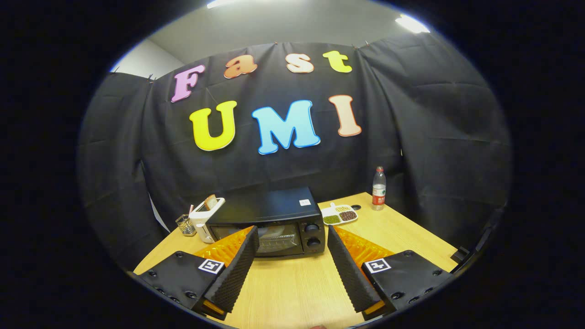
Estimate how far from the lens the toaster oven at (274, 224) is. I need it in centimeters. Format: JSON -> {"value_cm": 32.7}
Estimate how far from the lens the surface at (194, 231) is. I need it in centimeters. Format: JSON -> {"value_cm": 47.5}
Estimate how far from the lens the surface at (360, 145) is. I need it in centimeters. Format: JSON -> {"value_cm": 85.9}
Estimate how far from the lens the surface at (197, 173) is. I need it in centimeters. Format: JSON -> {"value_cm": 76.1}
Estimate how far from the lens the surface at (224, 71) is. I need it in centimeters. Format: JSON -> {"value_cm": 68.1}
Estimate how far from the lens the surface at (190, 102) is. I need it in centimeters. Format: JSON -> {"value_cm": 68.8}
